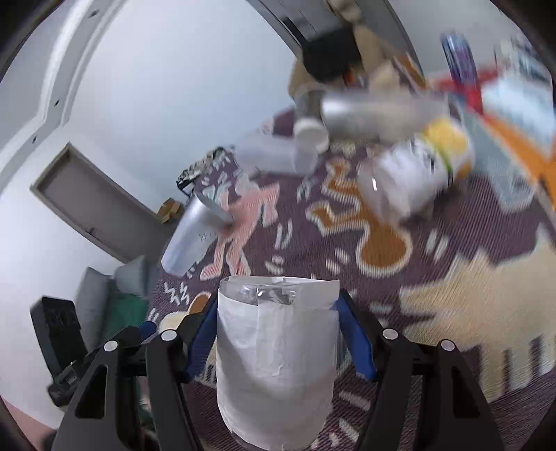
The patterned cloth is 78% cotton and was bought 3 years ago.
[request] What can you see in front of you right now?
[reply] A pale, rounded object sits between your blue-and-black gripper fingers, over a dark patterned cloth with several whitish cup-like or cylindrical items lying on it.
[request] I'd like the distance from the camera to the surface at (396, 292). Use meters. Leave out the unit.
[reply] 0.163
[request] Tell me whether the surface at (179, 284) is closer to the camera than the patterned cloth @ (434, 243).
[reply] no
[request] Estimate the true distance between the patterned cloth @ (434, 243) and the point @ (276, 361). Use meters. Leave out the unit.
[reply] 0.173
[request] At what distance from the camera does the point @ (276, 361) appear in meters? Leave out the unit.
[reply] 0.083
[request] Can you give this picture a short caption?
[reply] Gripper above a cluttered, patterned tablecloth
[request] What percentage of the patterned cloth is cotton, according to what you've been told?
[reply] 78%
